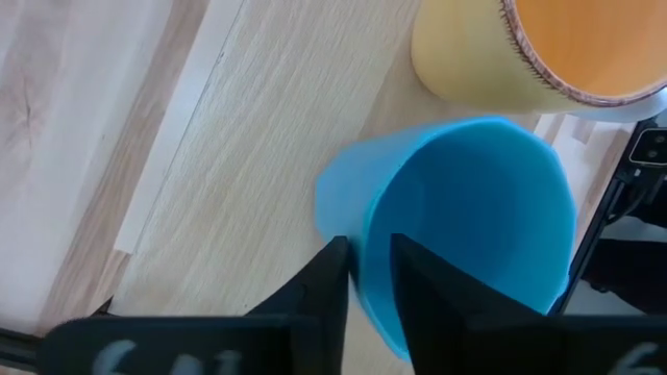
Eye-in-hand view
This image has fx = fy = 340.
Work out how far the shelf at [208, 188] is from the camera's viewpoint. about 8 in
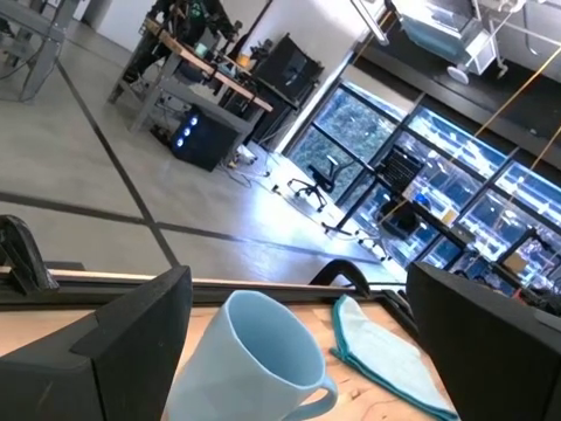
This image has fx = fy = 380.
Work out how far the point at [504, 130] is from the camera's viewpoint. about 189 in
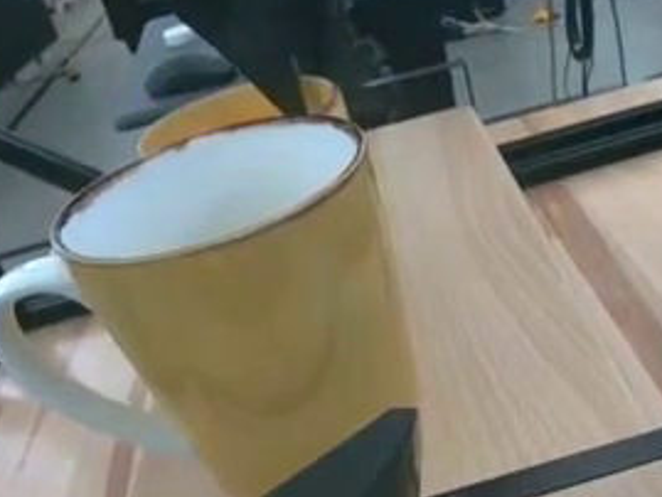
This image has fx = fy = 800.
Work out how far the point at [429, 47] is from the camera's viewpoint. about 43 in
